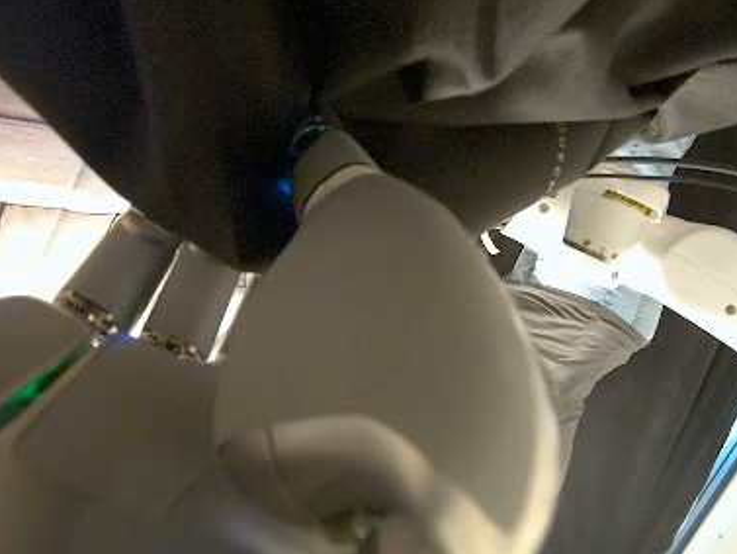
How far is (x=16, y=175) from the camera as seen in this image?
0.482 m

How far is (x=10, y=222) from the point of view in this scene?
52.7cm

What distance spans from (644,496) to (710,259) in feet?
6.285

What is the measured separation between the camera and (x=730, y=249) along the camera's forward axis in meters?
0.433

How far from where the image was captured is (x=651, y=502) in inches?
77.66

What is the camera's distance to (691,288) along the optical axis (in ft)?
1.437

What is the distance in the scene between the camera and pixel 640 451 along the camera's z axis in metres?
1.962

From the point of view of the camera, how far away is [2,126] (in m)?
0.429

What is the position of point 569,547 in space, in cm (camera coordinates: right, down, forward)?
(83.8, 106.8, 207.5)

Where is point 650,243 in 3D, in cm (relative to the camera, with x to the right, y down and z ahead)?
(25.1, -3.0, 44.3)

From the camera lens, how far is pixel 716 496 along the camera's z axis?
1.943m

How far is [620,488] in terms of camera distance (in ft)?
6.552

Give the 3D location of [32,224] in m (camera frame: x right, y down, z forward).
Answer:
(-0.490, -0.071, 0.559)
